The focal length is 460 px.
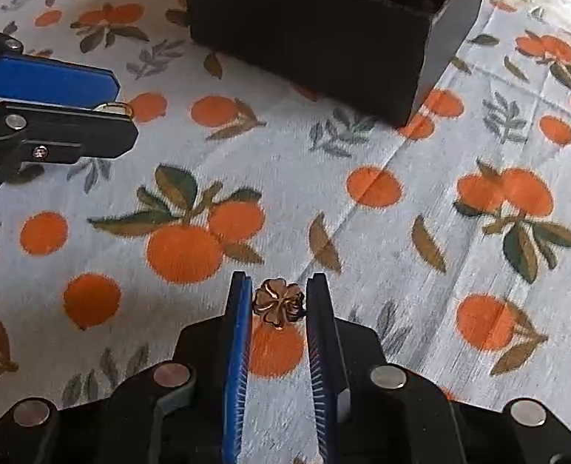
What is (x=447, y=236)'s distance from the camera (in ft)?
0.534

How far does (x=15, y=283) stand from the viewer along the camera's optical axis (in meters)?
0.148

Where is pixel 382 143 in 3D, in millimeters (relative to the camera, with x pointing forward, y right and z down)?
(188, 41, -37)

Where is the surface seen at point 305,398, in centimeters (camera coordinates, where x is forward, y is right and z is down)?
(13.1, 0.6, 5.0)

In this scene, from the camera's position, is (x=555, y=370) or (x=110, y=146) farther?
(x=110, y=146)

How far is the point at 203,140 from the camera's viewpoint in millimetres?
188

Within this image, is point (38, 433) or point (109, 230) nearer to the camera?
point (38, 433)

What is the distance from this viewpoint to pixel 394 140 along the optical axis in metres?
0.190

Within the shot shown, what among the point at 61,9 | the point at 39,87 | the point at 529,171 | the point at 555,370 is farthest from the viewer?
the point at 61,9

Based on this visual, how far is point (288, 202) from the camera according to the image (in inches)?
6.73

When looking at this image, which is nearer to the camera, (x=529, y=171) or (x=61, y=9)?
(x=529, y=171)

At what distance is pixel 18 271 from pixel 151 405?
109 mm

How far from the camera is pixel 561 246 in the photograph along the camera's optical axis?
0.159 m

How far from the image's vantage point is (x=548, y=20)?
31.07 inches

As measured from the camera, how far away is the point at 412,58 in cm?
16.1

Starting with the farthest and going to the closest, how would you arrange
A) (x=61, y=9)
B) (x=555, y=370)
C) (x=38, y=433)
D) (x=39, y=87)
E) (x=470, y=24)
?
(x=61, y=9) > (x=470, y=24) > (x=39, y=87) > (x=555, y=370) > (x=38, y=433)

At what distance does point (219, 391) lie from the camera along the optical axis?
3.22 inches

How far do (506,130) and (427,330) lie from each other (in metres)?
0.112

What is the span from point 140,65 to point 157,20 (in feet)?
0.154

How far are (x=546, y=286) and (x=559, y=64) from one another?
163mm

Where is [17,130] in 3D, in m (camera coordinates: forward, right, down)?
(0.117, -0.080, -0.028)
